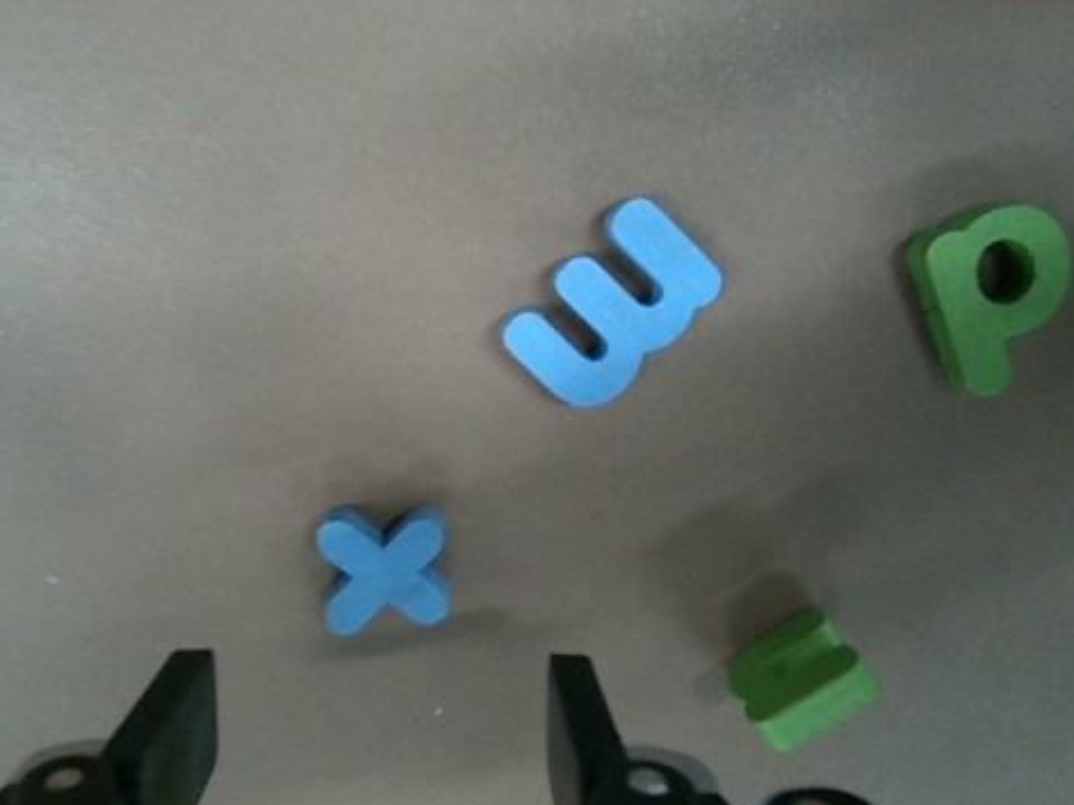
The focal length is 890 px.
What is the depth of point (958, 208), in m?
0.162
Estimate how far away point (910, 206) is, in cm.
16.1
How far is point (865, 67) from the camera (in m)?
0.155
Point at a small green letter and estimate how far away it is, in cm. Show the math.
Position in the image: (990, 270)
Opposite edges: (929, 320), (1069, 273)
Apparent span = √((1069 − 929)² + (320 − 273)²) = 148 px
True span ≈ 2.5 cm
Distance from the camera = focal length × true span ÷ apparent span = 890 × 2.5 ÷ 148 = 15.0 cm
